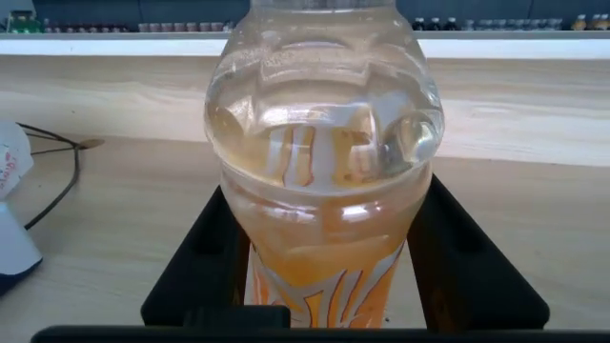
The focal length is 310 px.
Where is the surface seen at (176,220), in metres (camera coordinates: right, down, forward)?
(-0.140, 0.053, 0.343)

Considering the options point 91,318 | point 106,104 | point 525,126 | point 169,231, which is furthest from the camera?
point 106,104

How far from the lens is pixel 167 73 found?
51.9cm

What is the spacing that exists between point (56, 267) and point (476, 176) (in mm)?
489

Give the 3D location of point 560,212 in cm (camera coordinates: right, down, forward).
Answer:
(29.1, 4.6, 35.3)

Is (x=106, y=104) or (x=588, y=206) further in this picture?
(x=106, y=104)

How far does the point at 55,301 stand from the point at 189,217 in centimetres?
13.1

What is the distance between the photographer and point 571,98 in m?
0.413

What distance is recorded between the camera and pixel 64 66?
1.795 ft

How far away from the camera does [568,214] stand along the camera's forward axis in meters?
0.349

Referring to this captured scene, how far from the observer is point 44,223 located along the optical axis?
0.345 metres

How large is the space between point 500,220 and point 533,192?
90 mm

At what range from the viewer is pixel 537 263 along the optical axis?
0.936 feet

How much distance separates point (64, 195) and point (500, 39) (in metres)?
0.541

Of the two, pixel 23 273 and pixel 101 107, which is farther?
pixel 101 107

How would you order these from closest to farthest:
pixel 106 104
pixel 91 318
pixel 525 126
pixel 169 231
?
1. pixel 91 318
2. pixel 169 231
3. pixel 525 126
4. pixel 106 104

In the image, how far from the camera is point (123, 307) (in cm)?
24.6

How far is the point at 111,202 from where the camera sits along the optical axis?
377mm

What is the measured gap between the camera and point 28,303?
251 millimetres

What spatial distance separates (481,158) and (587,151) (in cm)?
13.6

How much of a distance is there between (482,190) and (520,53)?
0.535 ft

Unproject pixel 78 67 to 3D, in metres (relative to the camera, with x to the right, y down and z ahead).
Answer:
(-0.395, -0.185, 0.544)
